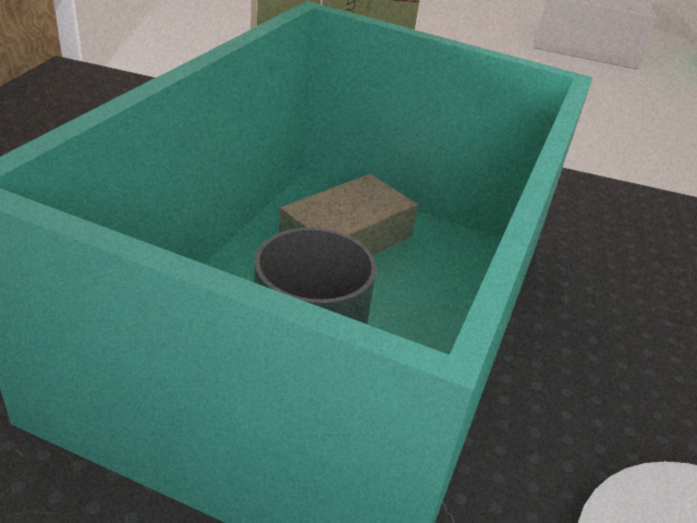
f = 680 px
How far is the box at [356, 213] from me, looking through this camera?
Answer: 58.2 cm
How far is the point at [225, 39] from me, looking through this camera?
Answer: 263.8 cm
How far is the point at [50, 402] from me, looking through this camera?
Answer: 39.3 cm
